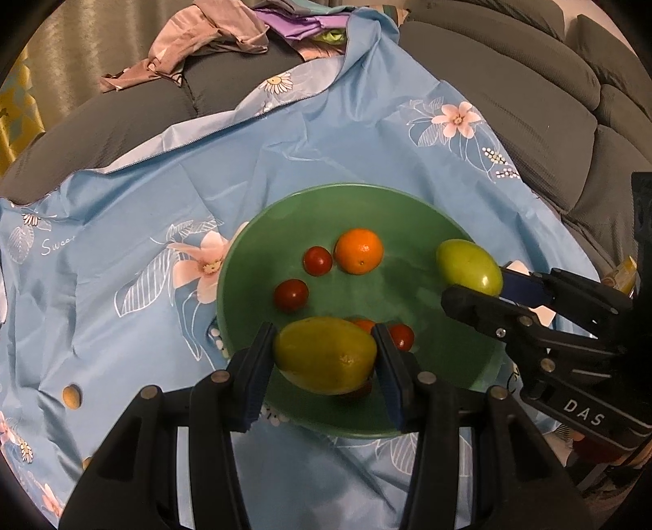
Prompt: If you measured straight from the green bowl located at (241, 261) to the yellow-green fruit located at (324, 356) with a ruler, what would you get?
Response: approximately 118 mm

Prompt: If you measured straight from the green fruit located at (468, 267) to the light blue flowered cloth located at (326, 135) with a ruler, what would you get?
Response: approximately 408 mm

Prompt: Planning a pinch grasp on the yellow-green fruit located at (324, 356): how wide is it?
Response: approximately 42 mm

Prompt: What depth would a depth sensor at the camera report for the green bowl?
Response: approximately 182 mm

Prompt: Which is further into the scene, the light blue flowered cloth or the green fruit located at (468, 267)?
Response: the light blue flowered cloth

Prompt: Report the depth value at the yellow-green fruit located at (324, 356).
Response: approximately 91 mm

